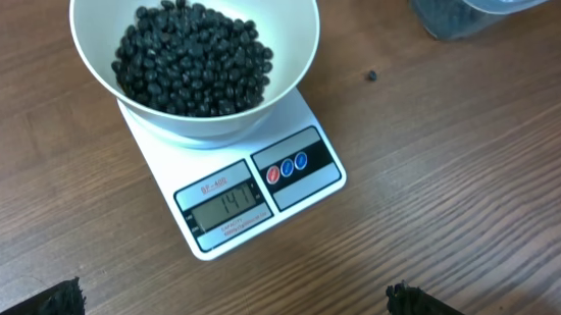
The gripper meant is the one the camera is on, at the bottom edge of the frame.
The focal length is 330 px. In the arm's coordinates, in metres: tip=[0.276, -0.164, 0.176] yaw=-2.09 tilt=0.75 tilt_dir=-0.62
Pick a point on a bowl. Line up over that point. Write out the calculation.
Bowl: pixel (286, 18)
Going straight down, the gripper lands at: (222, 289)
Gap right in the picture ~ 0.044 m
Gap up in the picture ~ 0.212 m
Picture right, in the arm's axes = (cos(yaw), sin(yaw)) = (cos(-2.09), sin(-2.09)) = (-0.496, -0.868)
Picture up, in the arm's axes = (-sin(yaw), cos(yaw)) = (0.868, -0.496)
Move = gap right * picture right + gap up * picture up = 0.044 * (-0.496, -0.868) + 0.212 * (0.868, -0.496) = (0.162, -0.143) m
Goal = tip + move = (0.276, -0.164) + (0.162, -0.143) = (0.438, -0.307) m
Distance to move = sqrt(0.162**2 + (-0.143)**2) = 0.216 m
Already lined up (within 0.02 m)? 0.216 >= 0.02, so no
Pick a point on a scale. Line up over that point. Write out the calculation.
Scale: pixel (240, 179)
Going straight down, the gripper lands at: (222, 289)
Gap right in the picture ~ 0.012 m
Gap up in the picture ~ 0.088 m
Picture right, in the arm's axes = (cos(yaw), sin(yaw)) = (cos(-2.09), sin(-2.09)) = (-0.496, -0.868)
Picture up, in the arm's axes = (-sin(yaw), cos(yaw)) = (0.868, -0.496)
Move = gap right * picture right + gap up * picture up = 0.012 * (-0.496, -0.868) + 0.088 * (0.868, -0.496) = (0.070, -0.054) m
Goal = tip + move = (0.276, -0.164) + (0.070, -0.054) = (0.346, -0.218) m
Distance to move = sqrt(0.070**2 + (-0.054)**2) = 0.088 m
Already lined up (within 0.02 m)? 0.088 >= 0.02, so no
